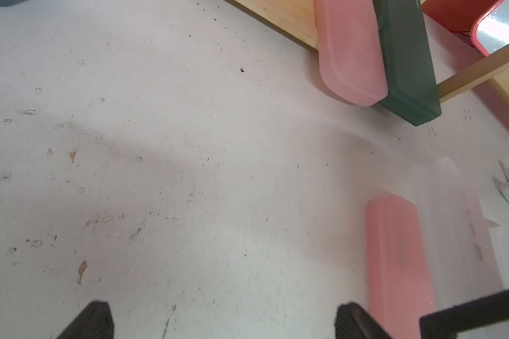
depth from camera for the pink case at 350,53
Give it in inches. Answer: approximately 11.9 in
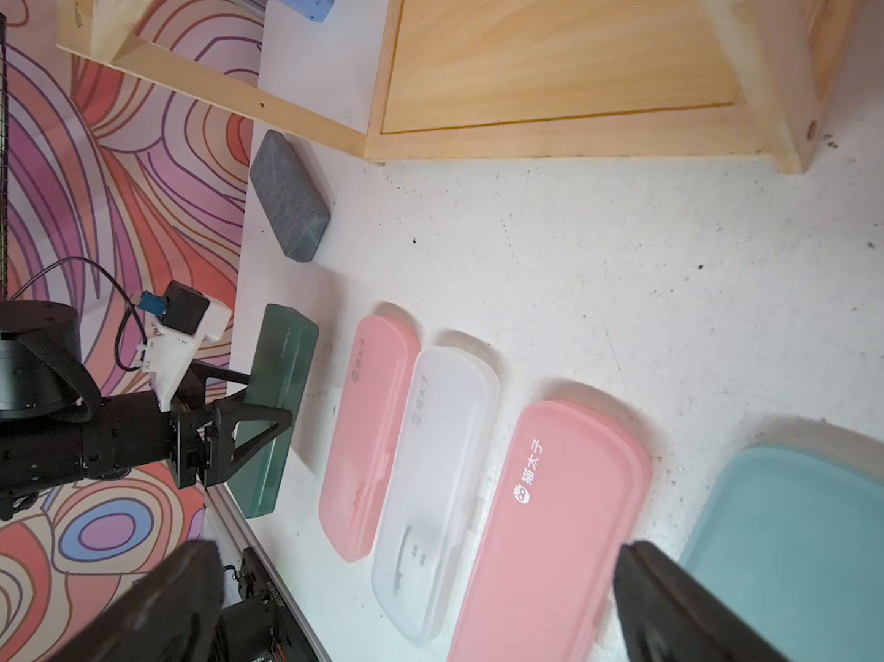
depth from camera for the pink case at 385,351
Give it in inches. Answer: approximately 14.4 in
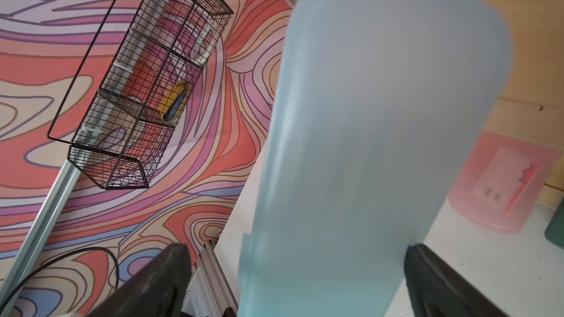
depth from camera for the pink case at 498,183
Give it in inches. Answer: approximately 10.5 in
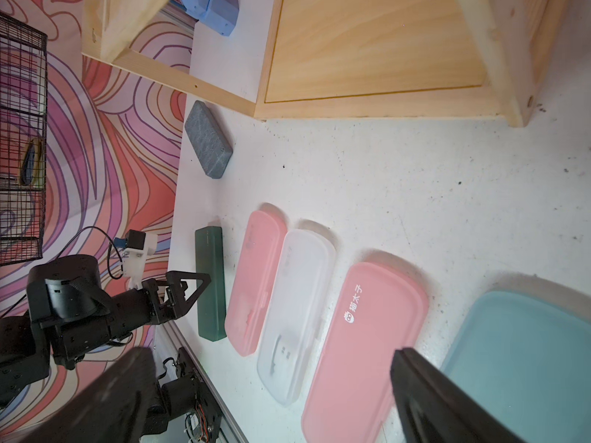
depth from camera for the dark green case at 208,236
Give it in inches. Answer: approximately 18.8 in
